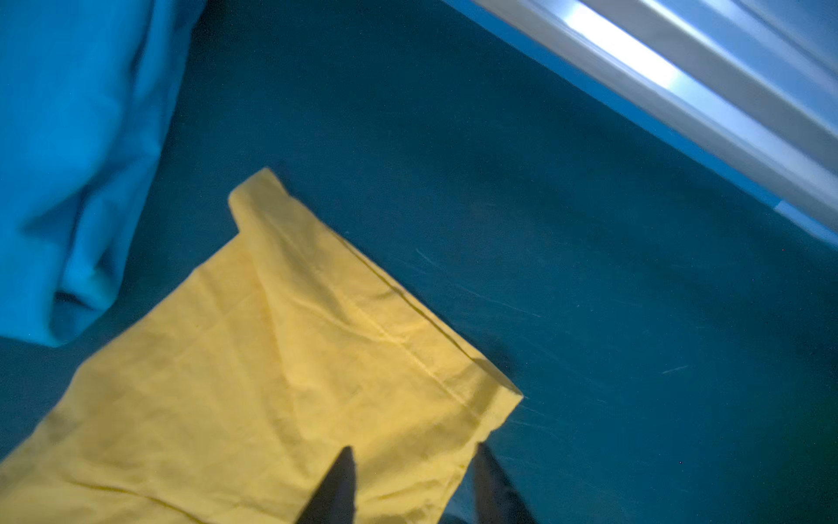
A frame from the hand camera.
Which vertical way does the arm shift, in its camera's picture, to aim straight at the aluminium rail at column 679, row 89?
Move the hand up.

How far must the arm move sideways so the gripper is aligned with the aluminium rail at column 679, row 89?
It's 0.171 metres right.

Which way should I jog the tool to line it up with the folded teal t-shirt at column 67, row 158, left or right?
Left, as far as I can tell.

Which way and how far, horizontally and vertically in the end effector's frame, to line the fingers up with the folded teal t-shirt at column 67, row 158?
Go 0.140 metres left and 0.072 metres up.

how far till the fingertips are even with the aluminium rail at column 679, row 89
Approx. 0.152 metres.

